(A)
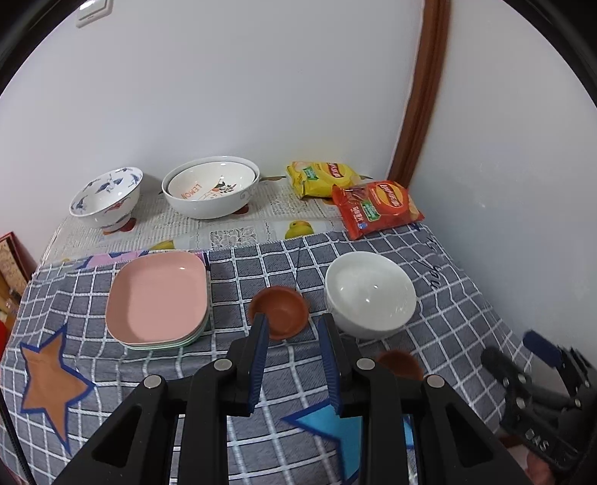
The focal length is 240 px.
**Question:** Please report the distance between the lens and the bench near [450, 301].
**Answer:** ~34 centimetres

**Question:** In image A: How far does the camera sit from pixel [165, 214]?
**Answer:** ~42 centimetres

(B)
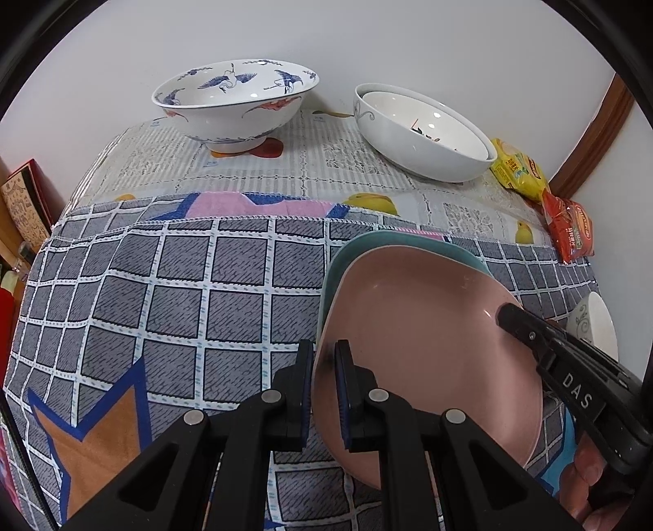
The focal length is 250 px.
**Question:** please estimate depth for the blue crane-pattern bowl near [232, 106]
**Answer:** ~15 centimetres

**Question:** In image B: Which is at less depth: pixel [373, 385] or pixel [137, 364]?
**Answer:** pixel [373, 385]

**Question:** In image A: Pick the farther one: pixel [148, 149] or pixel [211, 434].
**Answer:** pixel [148, 149]

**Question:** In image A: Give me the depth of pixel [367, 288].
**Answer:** ~31 centimetres

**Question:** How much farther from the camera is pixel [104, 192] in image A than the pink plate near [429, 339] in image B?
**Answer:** 25 centimetres

